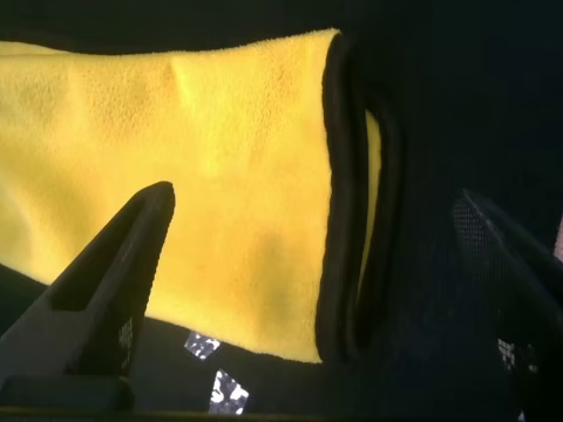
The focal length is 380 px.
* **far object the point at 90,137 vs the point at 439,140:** the point at 90,137
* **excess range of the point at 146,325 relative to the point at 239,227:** 29 mm
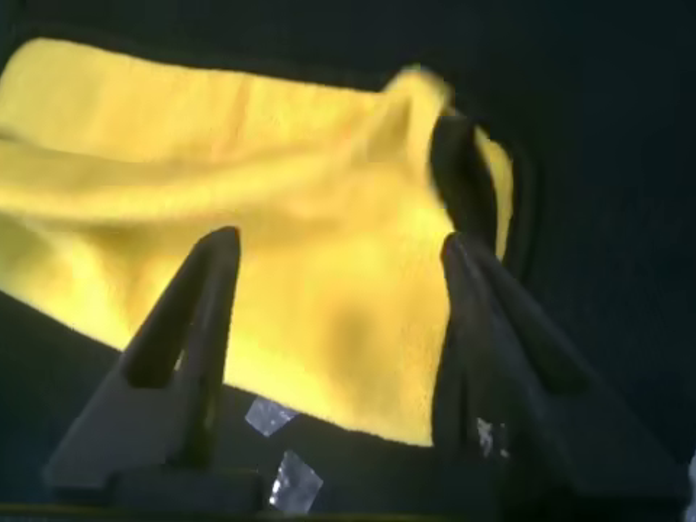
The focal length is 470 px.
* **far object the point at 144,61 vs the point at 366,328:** the point at 144,61
